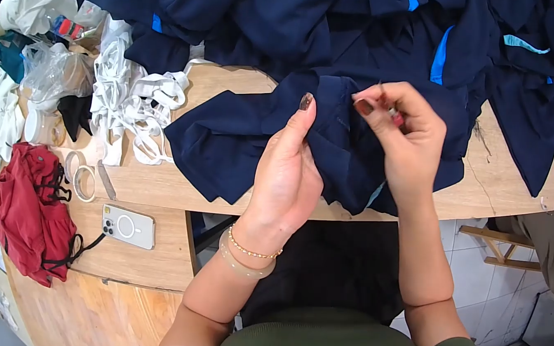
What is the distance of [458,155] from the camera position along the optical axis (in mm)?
337

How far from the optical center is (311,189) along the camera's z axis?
0.817ft

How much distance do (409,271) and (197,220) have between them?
16.34 inches

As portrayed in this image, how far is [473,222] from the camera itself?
3.755 ft

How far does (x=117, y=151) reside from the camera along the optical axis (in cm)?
45.5

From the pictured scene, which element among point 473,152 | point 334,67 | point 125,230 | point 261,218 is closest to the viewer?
point 261,218

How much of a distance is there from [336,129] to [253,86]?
0.26 metres

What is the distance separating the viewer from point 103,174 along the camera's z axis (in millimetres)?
476

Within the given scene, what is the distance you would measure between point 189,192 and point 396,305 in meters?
0.44

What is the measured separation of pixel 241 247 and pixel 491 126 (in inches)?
21.06

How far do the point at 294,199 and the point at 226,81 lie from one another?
1.036 ft

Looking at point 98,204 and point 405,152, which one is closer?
point 405,152

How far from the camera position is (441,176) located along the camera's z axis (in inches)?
13.19

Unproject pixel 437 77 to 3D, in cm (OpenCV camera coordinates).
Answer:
(23.8, -14.1, 30.1)

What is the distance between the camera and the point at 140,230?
497 millimetres

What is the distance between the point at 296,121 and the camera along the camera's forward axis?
0.715ft

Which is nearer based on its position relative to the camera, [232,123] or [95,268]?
[232,123]

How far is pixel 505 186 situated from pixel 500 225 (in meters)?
0.72

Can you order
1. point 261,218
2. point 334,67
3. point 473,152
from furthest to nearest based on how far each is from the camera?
1. point 473,152
2. point 334,67
3. point 261,218

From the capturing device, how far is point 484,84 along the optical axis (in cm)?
36.0

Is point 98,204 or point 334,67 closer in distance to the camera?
point 334,67

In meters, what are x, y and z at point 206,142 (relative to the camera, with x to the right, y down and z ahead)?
(-0.123, -0.052, 0.428)

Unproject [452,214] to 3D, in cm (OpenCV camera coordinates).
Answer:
(33.7, 8.4, 39.8)
